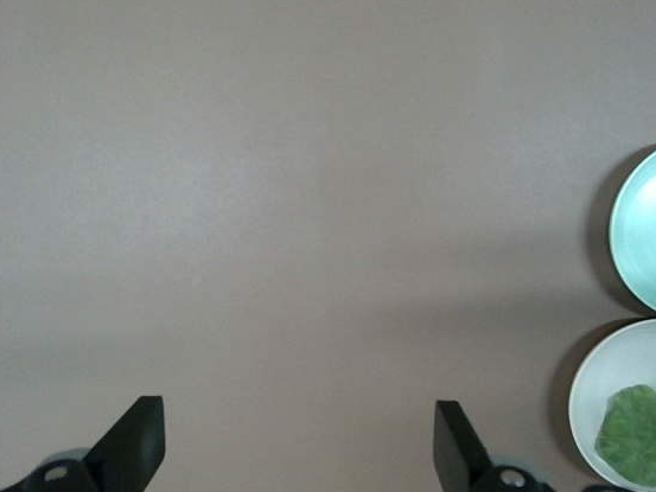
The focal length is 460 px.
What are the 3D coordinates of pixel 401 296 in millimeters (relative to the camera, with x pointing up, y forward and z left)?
(-57, 514, -82)

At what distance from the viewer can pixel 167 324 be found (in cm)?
52.2

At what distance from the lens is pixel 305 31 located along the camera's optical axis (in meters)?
0.495

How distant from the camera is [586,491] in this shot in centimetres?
9.8

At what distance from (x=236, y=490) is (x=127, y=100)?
46.3 centimetres

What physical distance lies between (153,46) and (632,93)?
1.714 ft

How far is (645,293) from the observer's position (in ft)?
1.601

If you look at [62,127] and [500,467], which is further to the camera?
[62,127]

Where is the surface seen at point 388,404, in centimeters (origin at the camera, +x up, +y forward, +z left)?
(-18.2, 52.4, -6.9)

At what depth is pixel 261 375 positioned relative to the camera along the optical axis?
524mm

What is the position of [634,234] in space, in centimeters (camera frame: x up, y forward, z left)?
(1.3, 49.5, -33.2)

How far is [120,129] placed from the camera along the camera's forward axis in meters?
0.507

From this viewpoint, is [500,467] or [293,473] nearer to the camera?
[500,467]

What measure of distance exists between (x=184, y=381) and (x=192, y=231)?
0.566ft

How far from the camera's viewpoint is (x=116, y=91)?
1.653 ft

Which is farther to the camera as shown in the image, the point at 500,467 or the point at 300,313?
the point at 300,313

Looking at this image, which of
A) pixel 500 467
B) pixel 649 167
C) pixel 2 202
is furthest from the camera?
pixel 2 202

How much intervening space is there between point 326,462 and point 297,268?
0.230 meters

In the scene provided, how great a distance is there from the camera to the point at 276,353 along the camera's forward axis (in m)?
0.522

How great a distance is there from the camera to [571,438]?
0.523 meters

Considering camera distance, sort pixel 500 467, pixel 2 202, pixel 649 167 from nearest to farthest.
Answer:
pixel 500 467
pixel 649 167
pixel 2 202

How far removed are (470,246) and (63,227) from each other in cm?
45.7

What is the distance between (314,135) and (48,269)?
339 mm
